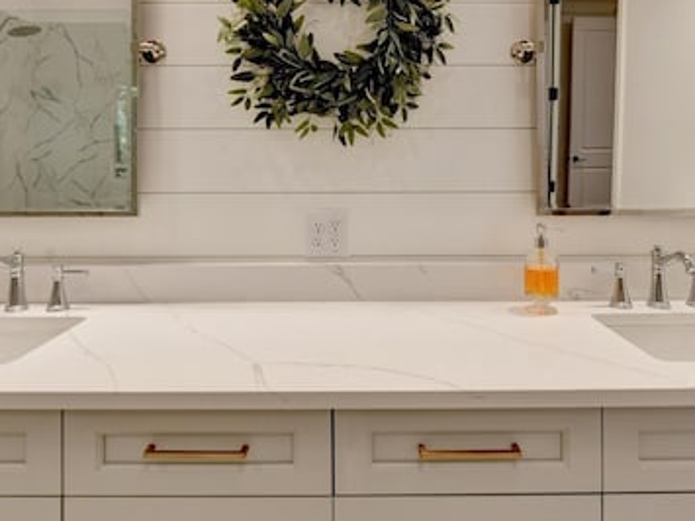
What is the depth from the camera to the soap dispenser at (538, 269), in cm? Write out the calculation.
Edges: (542, 223), (540, 315)
True size across the line of sight ≈ 21.0 cm
Size in pixels = √((542 − 540)² + (315 − 223)²) = 92 px
Focal length ≈ 630 px
Distance = focal length × true size ÷ size in pixels = 630 × 21.0 ÷ 92 = 143.8 cm
